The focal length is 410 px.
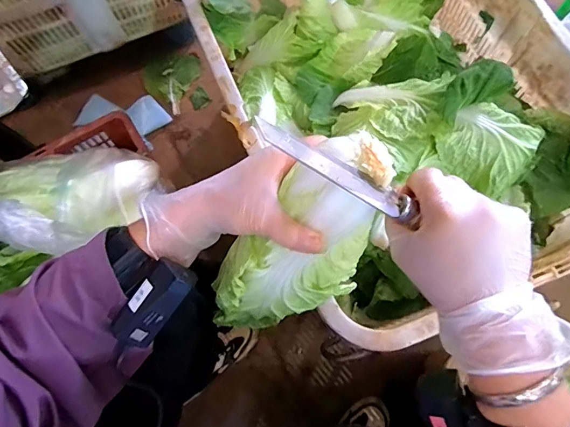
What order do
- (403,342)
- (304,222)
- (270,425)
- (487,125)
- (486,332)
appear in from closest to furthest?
(486,332)
(304,222)
(403,342)
(487,125)
(270,425)

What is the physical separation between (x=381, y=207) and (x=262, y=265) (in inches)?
4.46

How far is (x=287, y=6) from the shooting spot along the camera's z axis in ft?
2.651

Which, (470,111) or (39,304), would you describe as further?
(470,111)

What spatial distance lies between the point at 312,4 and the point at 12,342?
0.679 metres

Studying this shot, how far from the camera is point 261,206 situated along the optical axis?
11.78 inches

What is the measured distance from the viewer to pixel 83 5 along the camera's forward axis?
709 millimetres

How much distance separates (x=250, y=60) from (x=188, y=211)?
57.9 centimetres

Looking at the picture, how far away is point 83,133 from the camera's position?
2.263 feet

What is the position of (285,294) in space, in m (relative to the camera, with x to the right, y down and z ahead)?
(0.001, 0.070, 0.350)

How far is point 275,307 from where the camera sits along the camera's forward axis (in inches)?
14.54

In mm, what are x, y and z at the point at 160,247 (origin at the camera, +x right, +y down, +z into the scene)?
(-98, 26, 321)

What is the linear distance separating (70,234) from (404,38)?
0.593 m

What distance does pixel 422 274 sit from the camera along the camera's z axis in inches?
10.67

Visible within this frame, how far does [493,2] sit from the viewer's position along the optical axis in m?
0.647

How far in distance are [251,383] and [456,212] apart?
2.158 ft

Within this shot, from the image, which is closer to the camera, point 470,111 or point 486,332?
point 486,332

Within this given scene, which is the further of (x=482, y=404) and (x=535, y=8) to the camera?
(x=535, y=8)

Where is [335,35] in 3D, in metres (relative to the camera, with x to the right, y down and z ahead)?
(0.091, -0.321, 0.736)

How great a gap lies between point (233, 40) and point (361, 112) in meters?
0.295

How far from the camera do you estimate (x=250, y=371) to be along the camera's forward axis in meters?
0.798

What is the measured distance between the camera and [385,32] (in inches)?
28.17

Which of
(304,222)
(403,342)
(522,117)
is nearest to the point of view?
(304,222)
